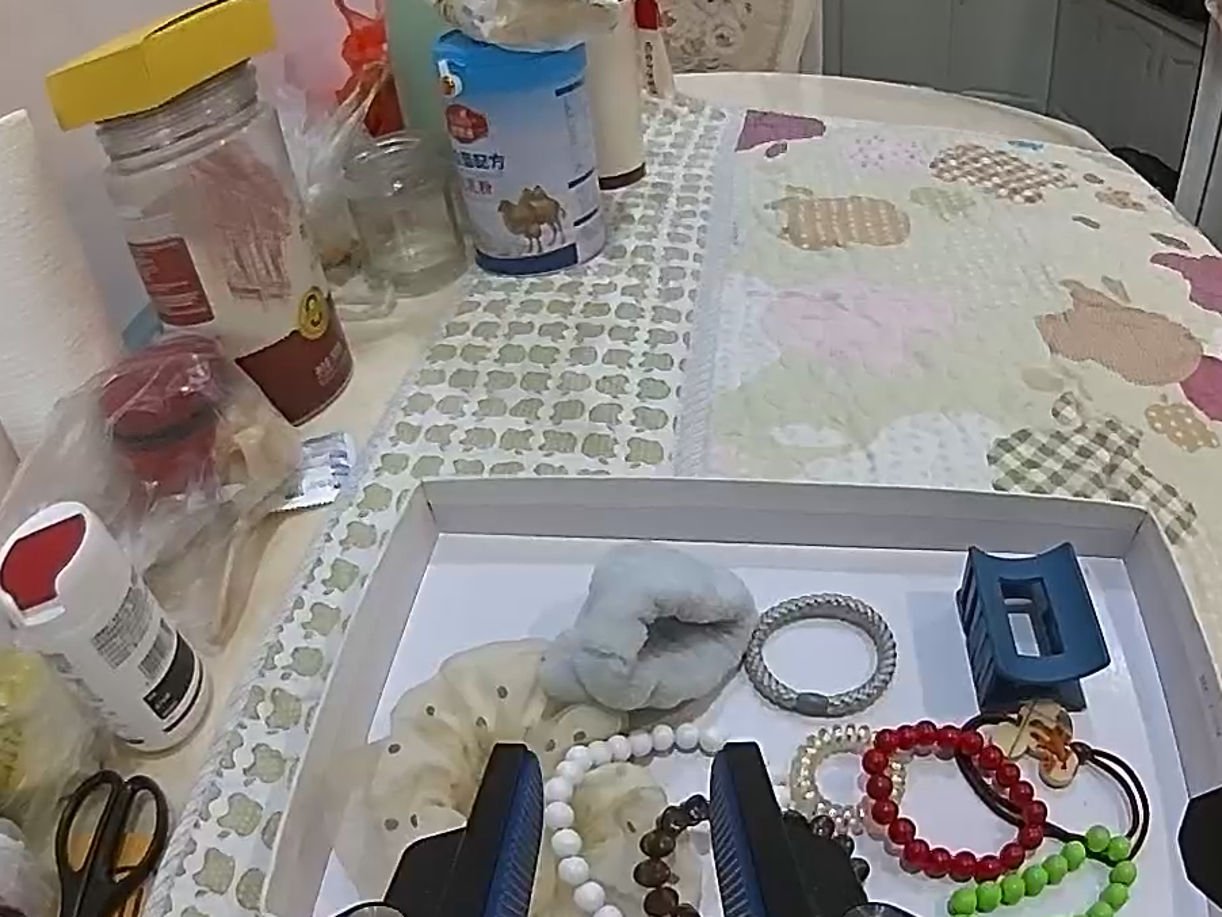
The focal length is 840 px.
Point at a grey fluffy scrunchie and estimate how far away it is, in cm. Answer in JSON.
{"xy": [663, 657], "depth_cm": 29.4}
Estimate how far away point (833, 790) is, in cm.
28.5
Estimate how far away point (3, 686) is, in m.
0.28
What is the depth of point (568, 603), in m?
0.35
